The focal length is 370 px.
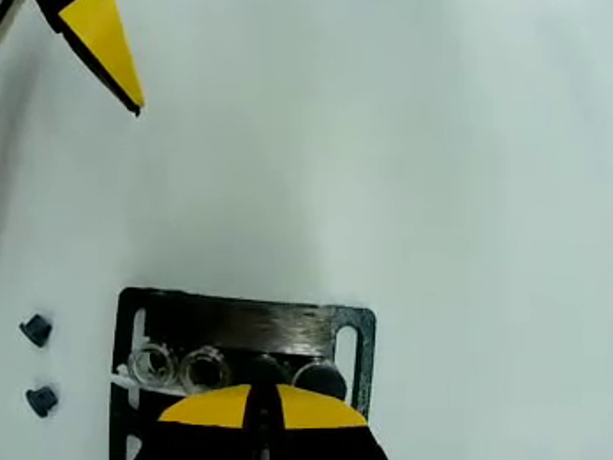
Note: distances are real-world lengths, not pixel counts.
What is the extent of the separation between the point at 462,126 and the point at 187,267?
0.201 meters

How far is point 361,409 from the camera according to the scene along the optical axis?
0.605 ft

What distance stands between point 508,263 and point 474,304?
3.7cm

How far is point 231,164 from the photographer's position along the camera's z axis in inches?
8.43

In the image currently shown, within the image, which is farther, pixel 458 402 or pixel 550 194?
pixel 550 194

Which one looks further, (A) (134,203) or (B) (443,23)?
(B) (443,23)

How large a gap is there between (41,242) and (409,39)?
0.296 meters

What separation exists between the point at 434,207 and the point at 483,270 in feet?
0.167

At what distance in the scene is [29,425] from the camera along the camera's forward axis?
16.2 cm

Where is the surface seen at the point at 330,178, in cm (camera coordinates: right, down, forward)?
(1.4, -3.0, 21.8)

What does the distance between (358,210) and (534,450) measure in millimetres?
210

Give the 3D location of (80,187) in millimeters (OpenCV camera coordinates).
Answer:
(-140, -25, 201)

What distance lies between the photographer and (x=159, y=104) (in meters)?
0.220

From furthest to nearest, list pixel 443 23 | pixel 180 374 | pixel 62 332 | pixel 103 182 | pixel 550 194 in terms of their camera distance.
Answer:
pixel 443 23 → pixel 550 194 → pixel 103 182 → pixel 62 332 → pixel 180 374

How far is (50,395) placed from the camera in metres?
0.165

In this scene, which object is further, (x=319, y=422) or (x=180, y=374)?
(x=180, y=374)

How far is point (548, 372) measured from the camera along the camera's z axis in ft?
0.663

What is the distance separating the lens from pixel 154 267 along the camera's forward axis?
195mm

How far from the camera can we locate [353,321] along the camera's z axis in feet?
0.641

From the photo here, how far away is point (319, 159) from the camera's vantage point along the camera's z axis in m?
0.220

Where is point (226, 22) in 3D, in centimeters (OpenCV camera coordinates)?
(-5.6, -15.4, 24.1)

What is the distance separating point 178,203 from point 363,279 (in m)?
0.113

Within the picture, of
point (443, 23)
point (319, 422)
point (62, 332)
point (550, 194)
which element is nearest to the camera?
point (319, 422)
